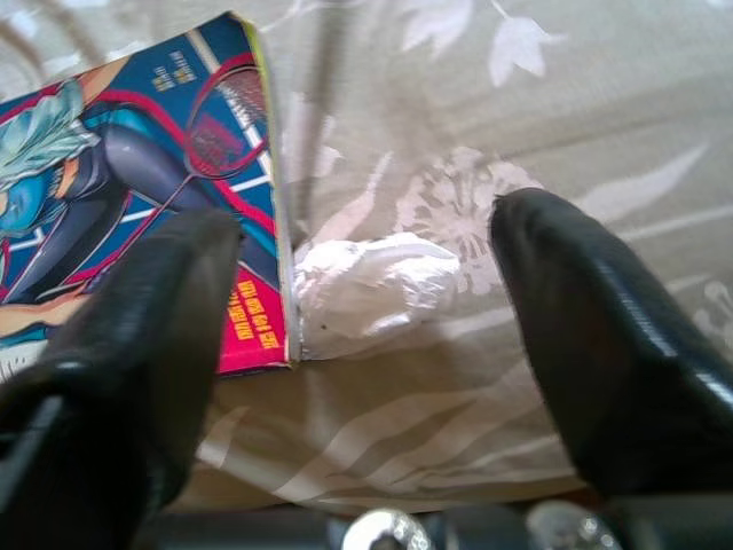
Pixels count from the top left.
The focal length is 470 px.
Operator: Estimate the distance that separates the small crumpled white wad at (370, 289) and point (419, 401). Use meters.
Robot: 0.047
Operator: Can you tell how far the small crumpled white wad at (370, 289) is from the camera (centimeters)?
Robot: 16.3
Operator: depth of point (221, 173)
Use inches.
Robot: 7.1
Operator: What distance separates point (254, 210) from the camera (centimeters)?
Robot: 17.4
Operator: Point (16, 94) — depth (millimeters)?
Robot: 233
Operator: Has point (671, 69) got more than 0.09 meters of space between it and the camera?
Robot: yes
